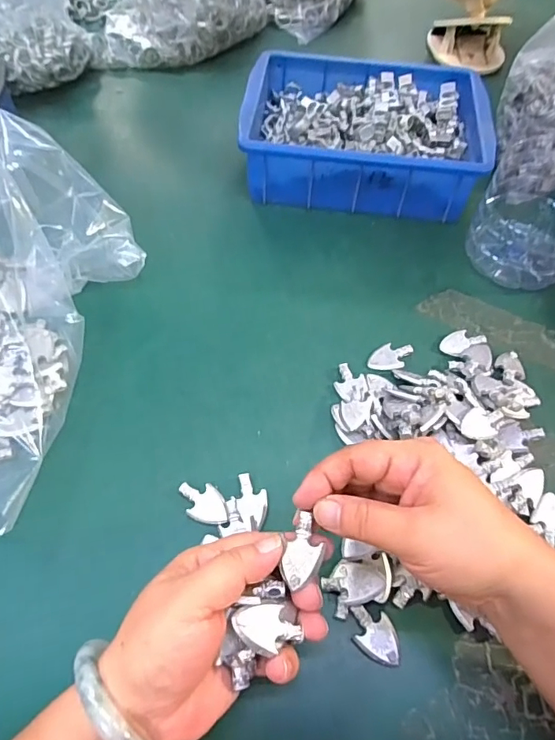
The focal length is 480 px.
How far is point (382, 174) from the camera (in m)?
0.49
